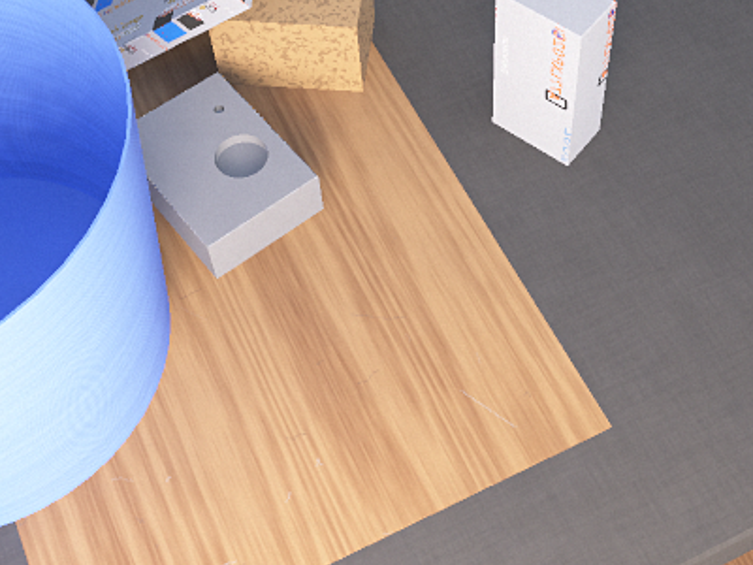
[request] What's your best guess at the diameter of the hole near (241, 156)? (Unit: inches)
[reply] 1.0
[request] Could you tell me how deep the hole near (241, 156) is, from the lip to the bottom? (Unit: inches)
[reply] 0.2
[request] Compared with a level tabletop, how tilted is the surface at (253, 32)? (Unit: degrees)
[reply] 90
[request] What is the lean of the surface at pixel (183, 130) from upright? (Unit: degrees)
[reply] 90
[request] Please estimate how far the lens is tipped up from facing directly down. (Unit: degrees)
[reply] 31
